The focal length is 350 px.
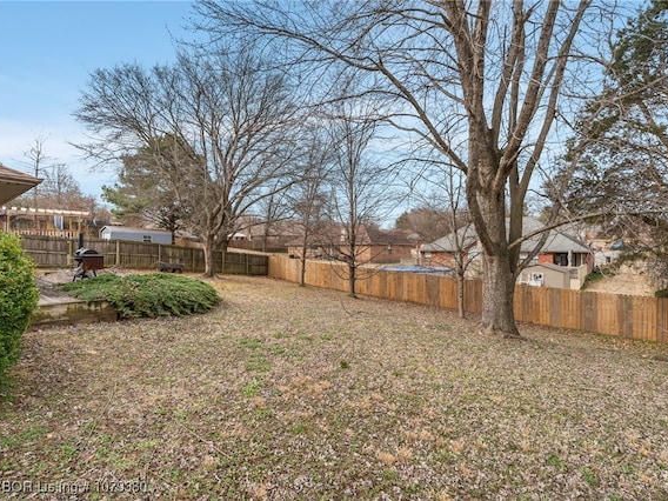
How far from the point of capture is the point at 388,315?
355 inches

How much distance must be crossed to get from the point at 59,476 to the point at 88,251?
310 inches

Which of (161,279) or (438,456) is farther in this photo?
(161,279)

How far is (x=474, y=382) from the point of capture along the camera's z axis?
403cm

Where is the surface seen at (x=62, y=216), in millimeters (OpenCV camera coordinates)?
(-16546, -2046, 21671)

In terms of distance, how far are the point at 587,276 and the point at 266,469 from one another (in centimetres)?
2804

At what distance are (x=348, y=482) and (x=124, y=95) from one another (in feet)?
52.4

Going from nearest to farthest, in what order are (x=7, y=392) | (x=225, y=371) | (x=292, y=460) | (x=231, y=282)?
(x=292, y=460), (x=7, y=392), (x=225, y=371), (x=231, y=282)

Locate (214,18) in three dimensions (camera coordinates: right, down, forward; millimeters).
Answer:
(-1504, -2935, 4440)

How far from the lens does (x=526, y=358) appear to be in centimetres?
537

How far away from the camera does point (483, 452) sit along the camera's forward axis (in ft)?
8.72

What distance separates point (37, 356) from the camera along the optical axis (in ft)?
13.1

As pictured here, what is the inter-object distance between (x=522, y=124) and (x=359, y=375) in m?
4.81

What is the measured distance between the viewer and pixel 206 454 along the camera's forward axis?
2.43 m

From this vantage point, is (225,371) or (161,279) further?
(161,279)

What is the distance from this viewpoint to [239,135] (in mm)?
13967

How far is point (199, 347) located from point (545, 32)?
24.0 ft

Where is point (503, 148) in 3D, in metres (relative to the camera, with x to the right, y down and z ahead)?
(3.20, -1.91, 6.48)

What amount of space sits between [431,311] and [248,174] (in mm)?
9190

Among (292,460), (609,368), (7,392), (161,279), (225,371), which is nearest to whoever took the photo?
(292,460)

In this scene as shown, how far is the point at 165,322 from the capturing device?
6.13m

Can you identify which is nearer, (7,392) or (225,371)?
(7,392)

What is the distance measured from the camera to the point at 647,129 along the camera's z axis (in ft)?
19.6
